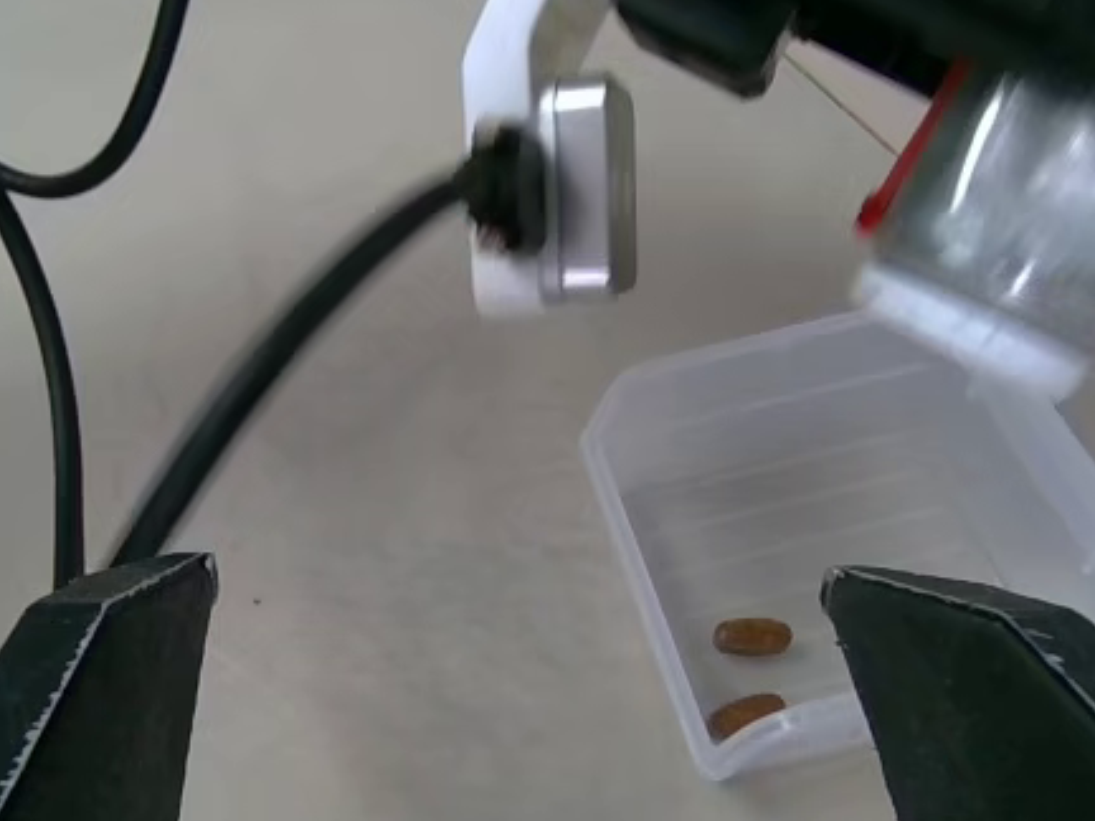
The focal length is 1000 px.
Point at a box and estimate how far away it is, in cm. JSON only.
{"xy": [890, 535], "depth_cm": 26.4}
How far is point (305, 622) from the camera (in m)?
0.268
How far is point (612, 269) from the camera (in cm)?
16.7
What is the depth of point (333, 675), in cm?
25.8
